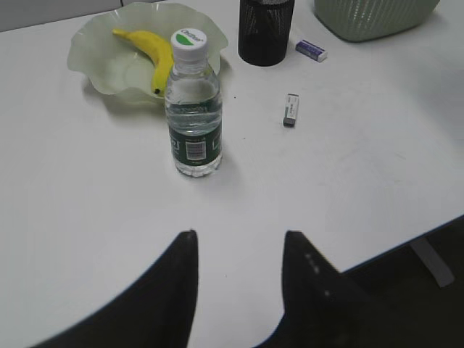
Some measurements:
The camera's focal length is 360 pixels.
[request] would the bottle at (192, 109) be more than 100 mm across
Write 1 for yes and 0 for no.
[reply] 0
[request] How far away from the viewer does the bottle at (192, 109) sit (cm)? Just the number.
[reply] 33.5
